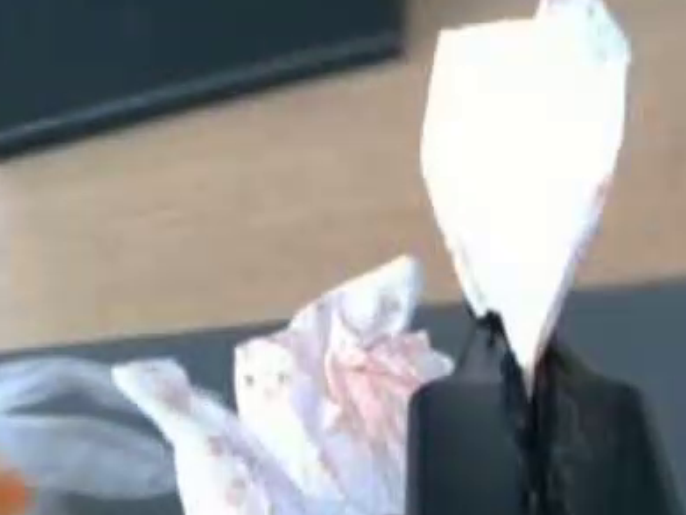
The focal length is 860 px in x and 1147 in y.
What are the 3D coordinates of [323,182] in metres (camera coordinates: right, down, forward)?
(-0.006, -0.019, 0.317)

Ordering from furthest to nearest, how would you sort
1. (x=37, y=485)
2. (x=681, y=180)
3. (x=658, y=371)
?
1. (x=681, y=180)
2. (x=658, y=371)
3. (x=37, y=485)

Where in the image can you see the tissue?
[524,170]

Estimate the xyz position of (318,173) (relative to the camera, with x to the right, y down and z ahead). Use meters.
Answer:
(-0.008, -0.022, 0.323)

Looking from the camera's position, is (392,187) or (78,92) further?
(78,92)

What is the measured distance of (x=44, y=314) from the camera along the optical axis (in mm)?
300

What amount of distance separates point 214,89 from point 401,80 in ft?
0.274

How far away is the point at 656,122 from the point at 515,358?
0.191 m

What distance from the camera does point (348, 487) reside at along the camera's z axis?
0.140 m

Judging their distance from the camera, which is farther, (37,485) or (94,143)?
(94,143)

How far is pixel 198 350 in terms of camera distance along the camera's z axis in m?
0.261

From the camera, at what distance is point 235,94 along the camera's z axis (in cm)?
39.1

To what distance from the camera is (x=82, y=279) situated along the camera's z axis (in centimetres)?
31.2

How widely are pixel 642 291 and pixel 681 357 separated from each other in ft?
0.080

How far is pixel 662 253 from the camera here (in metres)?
0.238

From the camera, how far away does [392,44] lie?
37.8cm

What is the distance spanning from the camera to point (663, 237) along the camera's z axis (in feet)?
0.798

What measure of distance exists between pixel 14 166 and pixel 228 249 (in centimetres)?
14.8
